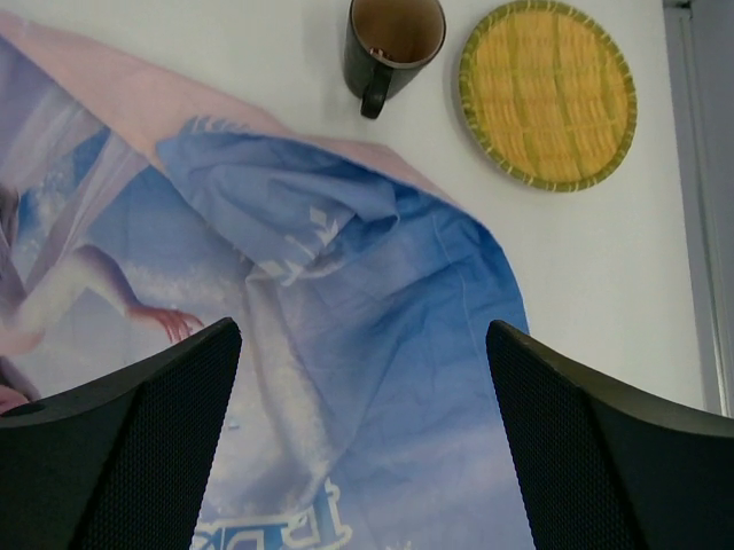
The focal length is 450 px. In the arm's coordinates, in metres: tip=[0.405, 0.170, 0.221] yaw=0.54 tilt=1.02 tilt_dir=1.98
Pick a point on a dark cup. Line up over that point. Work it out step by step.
Dark cup: pixel (393, 34)
Spot straight below the gripper: (313, 330)
Offset right in the image ≈ 0.054 m
Offset up in the image ≈ 0.226 m
Image right, in the arm's axes = (cos(yaw), sin(yaw)) = (cos(0.54), sin(0.54)) = (0.858, 0.514)
Image up, in the arm's axes = (-sin(yaw), cos(yaw)) = (-0.514, 0.858)
Move = offset right × image right + offset up × image up = 0.054 × (0.858, 0.514) + 0.226 × (-0.514, 0.858) = (-0.070, 0.222) m
Target = tip + move = (0.405, 0.170) + (-0.070, 0.222) = (0.335, 0.392) m
Distance to move = √((-0.070)² + 0.222²) = 0.233 m
Lined up to begin with (within 0.02 m)? 0.233 ≥ 0.02, so no
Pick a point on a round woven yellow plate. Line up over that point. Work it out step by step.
Round woven yellow plate: pixel (548, 100)
Spot straight below the gripper: (313, 330)
Offset right in the image ≈ 0.208 m
Offset up in the image ≈ 0.210 m
Image right, in the arm's axes = (cos(yaw), sin(yaw)) = (cos(0.54), sin(0.54)) = (0.858, 0.514)
Image up, in the arm's axes = (-sin(yaw), cos(yaw)) = (-0.514, 0.858)
Move = offset right × image right + offset up × image up = 0.208 × (0.858, 0.514) + 0.210 × (-0.514, 0.858) = (0.071, 0.287) m
Target = tip + move = (0.405, 0.170) + (0.071, 0.287) = (0.476, 0.457) m
Distance to move = √(0.071² + 0.287²) = 0.296 m
Lined up to begin with (within 0.02 m)? 0.296 ≥ 0.02, so no
